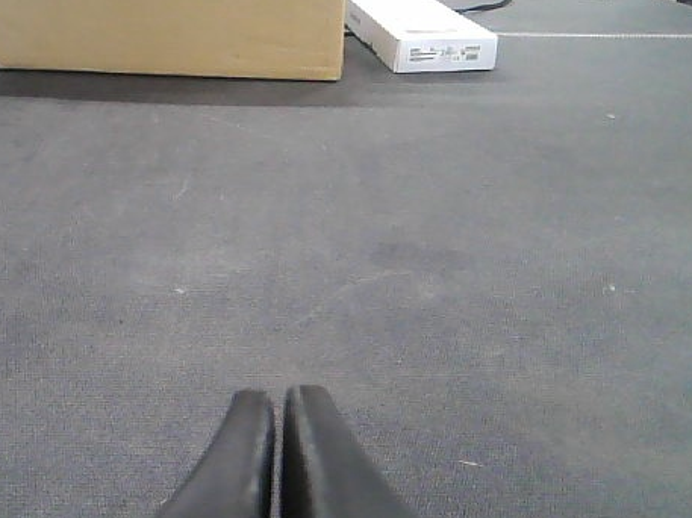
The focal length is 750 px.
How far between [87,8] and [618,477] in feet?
2.726

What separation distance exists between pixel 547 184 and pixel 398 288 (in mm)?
246

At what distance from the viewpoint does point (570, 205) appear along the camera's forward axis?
0.632 meters

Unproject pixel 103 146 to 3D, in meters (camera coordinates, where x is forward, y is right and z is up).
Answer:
(0.718, -0.237, 0.111)

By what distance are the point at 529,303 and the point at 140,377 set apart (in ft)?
0.800

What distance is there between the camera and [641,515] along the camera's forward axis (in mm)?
330

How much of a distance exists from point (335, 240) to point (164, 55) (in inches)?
20.46

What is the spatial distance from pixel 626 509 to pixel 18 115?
711 millimetres

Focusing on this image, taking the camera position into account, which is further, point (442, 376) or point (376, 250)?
point (376, 250)

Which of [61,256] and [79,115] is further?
[79,115]

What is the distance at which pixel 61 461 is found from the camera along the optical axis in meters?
0.332

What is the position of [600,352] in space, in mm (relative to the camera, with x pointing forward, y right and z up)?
(438, 142, -52)

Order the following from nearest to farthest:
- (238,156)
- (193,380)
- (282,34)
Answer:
1. (193,380)
2. (238,156)
3. (282,34)

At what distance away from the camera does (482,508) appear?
32.7 centimetres

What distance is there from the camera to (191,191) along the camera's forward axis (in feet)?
2.053

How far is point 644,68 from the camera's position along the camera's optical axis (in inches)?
42.84

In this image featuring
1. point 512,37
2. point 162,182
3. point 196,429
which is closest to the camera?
point 196,429

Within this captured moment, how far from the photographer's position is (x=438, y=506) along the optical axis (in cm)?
32.6

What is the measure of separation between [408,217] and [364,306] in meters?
0.146

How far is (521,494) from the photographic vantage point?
0.336 meters

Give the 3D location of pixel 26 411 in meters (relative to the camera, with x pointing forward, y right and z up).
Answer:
(0.361, -0.157, -0.075)

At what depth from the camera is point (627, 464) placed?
358mm

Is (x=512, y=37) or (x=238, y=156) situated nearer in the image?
(x=238, y=156)
